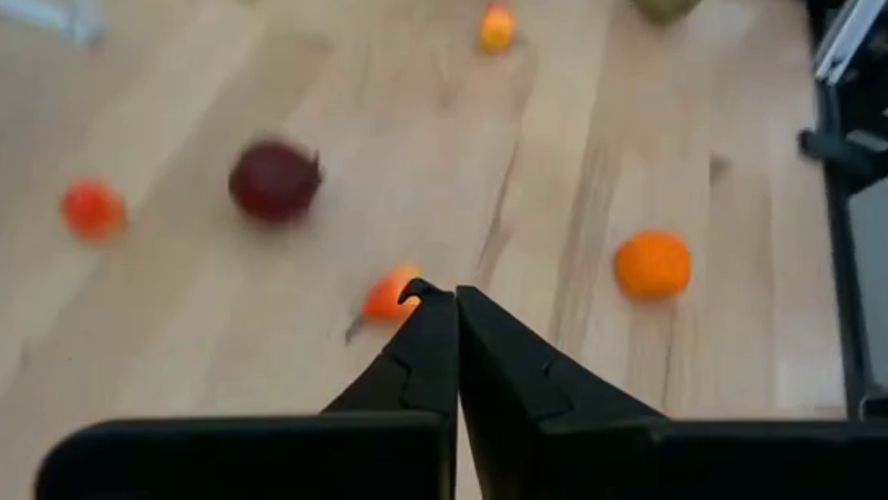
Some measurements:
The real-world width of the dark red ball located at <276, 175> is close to 4.2 centimetres.
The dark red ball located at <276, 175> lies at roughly 26.4 centimetres from the camera.
